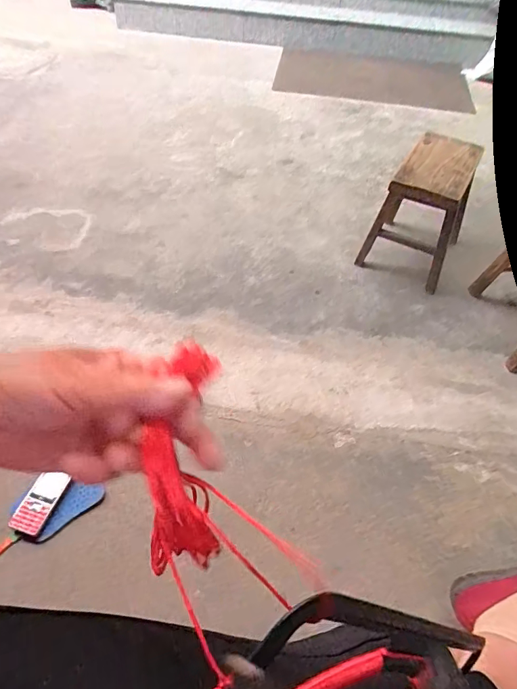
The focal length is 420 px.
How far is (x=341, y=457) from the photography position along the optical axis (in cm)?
84.7

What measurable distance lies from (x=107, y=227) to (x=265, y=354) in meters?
0.81

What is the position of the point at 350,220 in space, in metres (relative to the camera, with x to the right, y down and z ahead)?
(0.324, -0.436, 1.483)

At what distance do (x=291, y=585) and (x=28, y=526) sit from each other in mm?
459

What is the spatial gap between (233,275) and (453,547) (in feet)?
2.82

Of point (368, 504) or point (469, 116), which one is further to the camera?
point (469, 116)

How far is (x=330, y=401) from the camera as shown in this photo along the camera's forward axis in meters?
0.94

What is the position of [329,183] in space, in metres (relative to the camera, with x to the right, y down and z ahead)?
(0.281, -0.636, 1.654)

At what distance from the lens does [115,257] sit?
1364mm

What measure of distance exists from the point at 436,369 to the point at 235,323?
523 mm

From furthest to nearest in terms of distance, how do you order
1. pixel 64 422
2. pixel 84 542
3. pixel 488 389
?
pixel 488 389
pixel 84 542
pixel 64 422

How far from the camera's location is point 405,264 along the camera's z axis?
4.158 feet

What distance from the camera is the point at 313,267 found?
1313 millimetres

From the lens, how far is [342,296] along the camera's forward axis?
3.993ft

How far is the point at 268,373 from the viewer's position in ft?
3.30

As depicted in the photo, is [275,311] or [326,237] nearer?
[275,311]

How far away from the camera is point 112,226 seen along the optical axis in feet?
4.86

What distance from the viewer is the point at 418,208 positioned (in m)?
1.43

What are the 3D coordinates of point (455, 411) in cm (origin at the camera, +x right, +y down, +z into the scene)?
(44.1, 15.1, 94.1)

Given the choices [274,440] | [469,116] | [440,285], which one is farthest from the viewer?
[469,116]

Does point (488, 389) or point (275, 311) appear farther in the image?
point (275, 311)

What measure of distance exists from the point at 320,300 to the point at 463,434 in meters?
0.52

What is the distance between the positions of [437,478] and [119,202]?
1383mm
